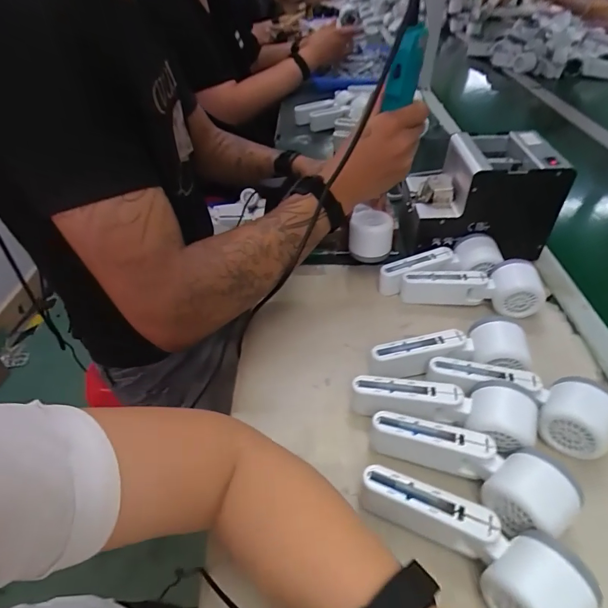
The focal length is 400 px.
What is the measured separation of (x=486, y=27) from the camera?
162.6cm

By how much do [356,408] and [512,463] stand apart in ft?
0.477

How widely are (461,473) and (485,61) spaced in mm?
1380

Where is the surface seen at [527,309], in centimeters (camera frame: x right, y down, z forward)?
(27.3, 0.6, 48.8)

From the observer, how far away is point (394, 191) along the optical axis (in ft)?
2.262

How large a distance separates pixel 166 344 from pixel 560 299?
0.485m

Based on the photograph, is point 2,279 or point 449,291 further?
point 2,279

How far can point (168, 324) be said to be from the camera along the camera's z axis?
0.386 meters

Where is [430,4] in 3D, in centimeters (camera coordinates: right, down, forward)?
(34.4, -81.3, 108.8)

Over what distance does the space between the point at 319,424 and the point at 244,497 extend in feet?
0.495

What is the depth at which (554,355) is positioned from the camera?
1.522 ft

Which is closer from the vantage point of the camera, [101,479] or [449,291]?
[101,479]

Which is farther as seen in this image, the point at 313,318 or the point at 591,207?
the point at 591,207

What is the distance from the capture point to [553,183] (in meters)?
0.492

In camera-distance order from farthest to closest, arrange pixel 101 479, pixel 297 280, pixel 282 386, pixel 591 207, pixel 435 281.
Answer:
pixel 591 207 > pixel 297 280 > pixel 435 281 > pixel 282 386 > pixel 101 479

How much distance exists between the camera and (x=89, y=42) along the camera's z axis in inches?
16.65

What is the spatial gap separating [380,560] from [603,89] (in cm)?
150.5

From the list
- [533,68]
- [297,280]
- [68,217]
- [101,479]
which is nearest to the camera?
[101,479]

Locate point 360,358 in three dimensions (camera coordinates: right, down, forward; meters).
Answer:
(0.065, 0.062, 0.456)

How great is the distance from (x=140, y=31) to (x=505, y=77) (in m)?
1.208

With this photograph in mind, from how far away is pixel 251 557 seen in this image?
0.855 ft

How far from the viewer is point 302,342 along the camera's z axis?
0.480 meters

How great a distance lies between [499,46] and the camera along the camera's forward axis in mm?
1250
